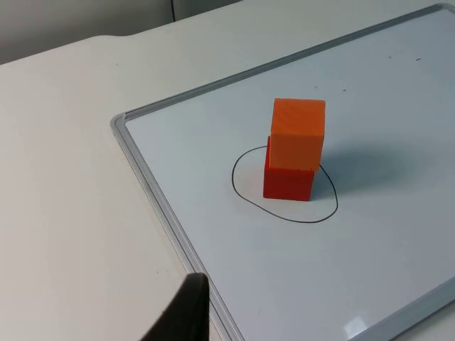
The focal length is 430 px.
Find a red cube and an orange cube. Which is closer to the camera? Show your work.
Red cube: pixel (283, 184), depth ≈ 45.6 cm
Orange cube: pixel (299, 118), depth ≈ 41.2 cm
Compare the depths: 41.2 < 45.6
Closer to the camera: orange cube
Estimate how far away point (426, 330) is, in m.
0.38
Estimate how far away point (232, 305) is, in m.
0.40
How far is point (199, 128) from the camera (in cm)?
56.0
